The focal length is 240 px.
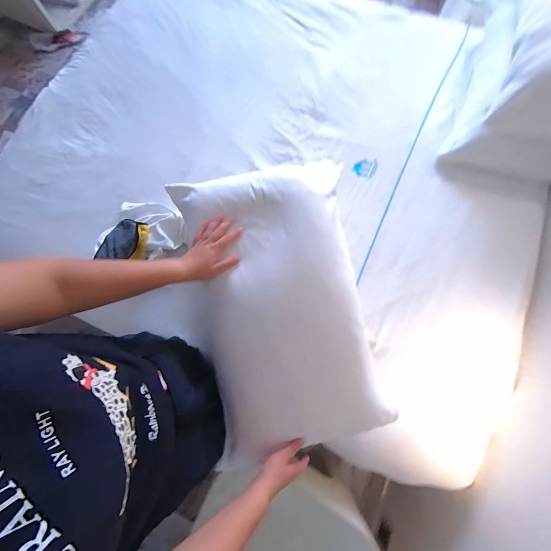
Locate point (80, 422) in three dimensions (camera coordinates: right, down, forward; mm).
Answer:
(-169, 128, 204)

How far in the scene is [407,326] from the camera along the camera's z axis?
73.9 cm

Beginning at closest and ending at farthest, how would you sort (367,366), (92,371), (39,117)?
(92,371) → (367,366) → (39,117)

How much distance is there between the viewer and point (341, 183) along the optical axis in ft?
2.757

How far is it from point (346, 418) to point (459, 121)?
1.012m

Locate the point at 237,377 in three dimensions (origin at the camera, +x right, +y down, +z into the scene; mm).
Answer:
(-94, 252, 587)

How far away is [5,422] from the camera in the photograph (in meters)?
0.166

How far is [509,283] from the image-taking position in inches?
26.95

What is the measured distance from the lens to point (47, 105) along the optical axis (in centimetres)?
73.1

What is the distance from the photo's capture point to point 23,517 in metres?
0.152

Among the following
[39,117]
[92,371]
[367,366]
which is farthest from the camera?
[39,117]

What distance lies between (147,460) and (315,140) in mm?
986

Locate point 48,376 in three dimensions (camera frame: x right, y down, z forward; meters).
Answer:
(-0.195, 0.087, 0.203)

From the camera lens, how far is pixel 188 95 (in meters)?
0.832

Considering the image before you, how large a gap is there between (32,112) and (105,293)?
30.40 inches

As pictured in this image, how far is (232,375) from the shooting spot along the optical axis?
0.590 meters

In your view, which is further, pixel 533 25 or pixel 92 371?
pixel 533 25

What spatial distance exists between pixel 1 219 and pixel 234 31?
1.059m

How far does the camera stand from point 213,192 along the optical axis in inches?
21.95

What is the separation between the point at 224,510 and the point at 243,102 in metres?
1.151

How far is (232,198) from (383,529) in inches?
48.31

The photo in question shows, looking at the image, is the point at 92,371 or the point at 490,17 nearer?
the point at 92,371

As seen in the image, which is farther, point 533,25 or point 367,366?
point 533,25
